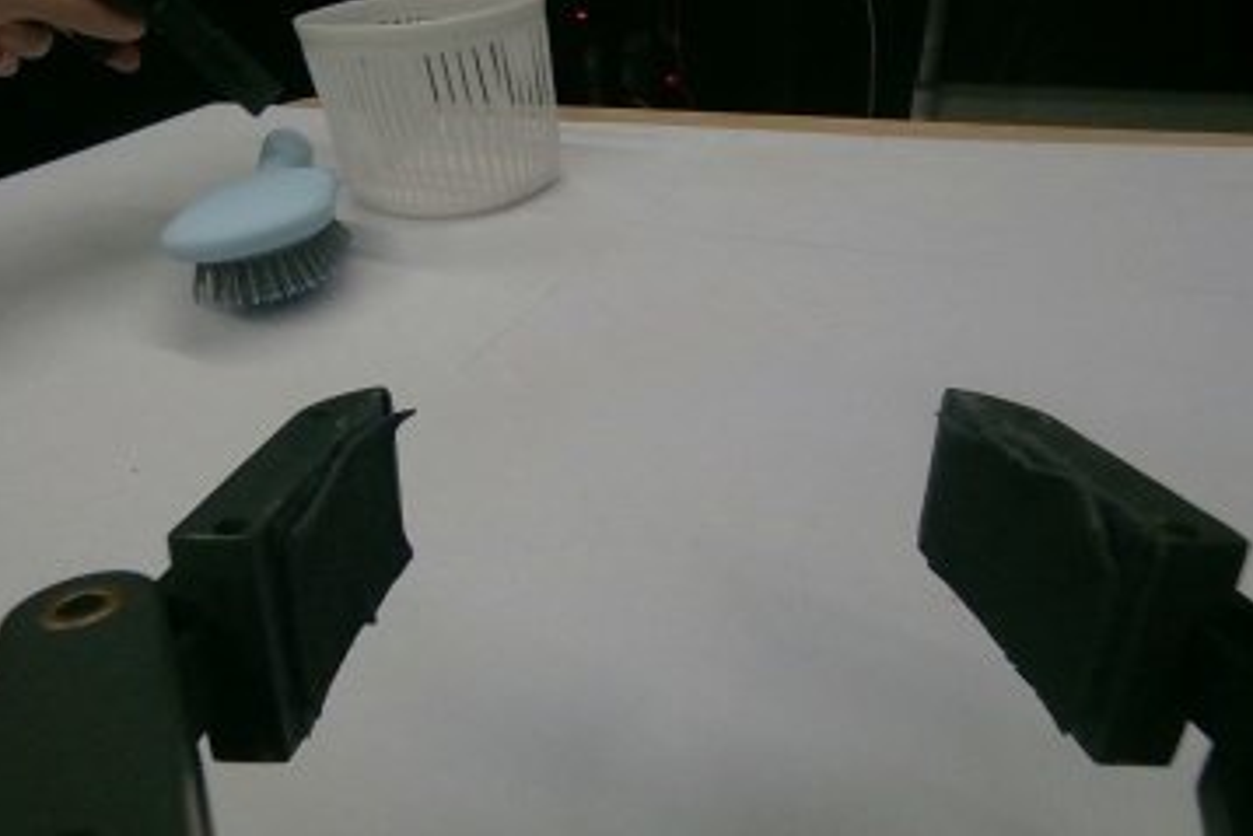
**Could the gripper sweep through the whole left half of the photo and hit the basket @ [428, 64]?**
yes

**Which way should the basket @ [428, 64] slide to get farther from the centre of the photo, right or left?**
left

